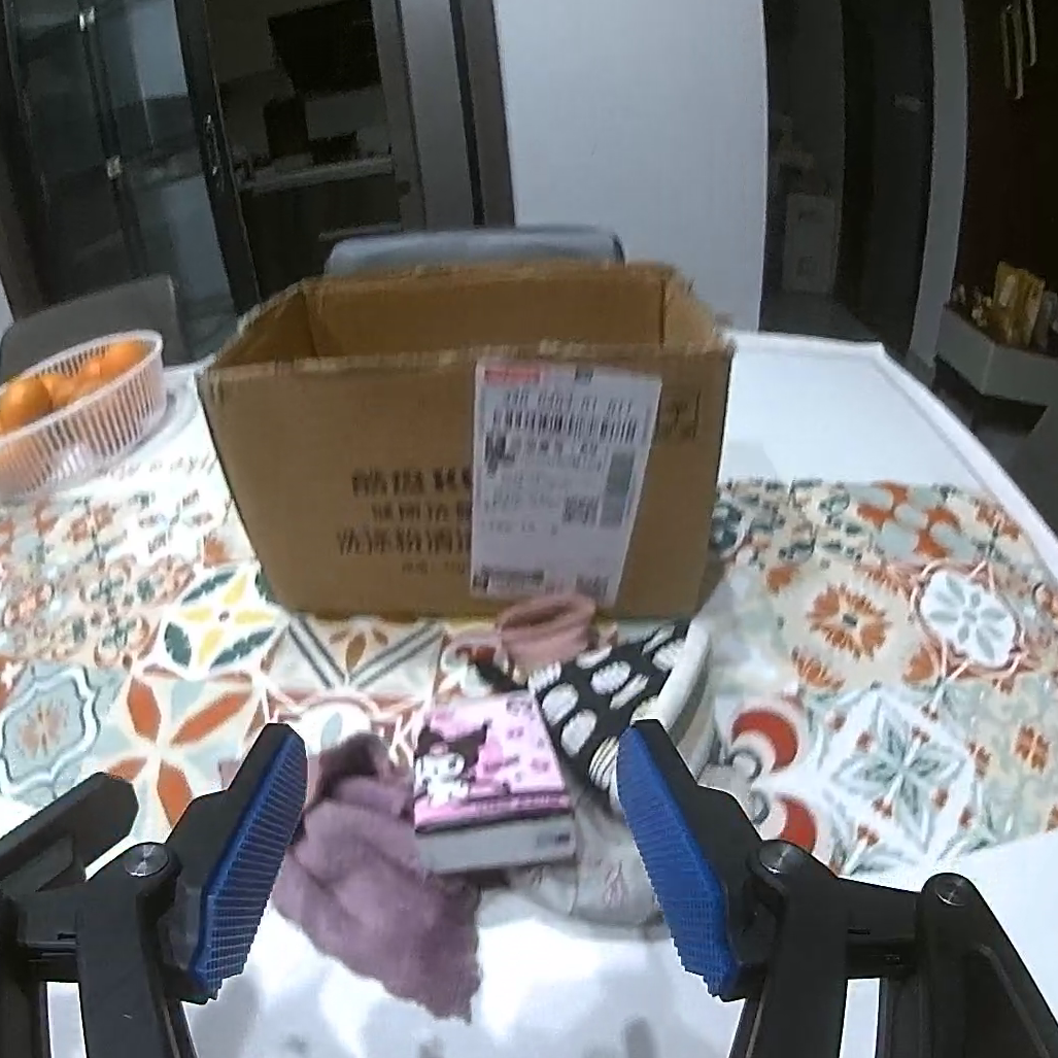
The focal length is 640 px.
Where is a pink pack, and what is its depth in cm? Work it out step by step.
Pixel: (491, 778)
Opposite edges: (411, 794), (560, 773)
Apparent size = √((560 - 411)² + (794 - 773)²) = 150 px
Physical size ≈ 5.1 cm
Distance = focal length × physical size / apparent size = 640 × 5.1 / 150 = 21.8 cm
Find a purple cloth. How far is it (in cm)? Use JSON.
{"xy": [377, 897], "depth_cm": 21.3}
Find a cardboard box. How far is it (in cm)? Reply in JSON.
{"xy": [461, 465], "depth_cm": 27.1}
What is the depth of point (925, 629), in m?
0.291
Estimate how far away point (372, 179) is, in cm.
286.6
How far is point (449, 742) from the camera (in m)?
0.229
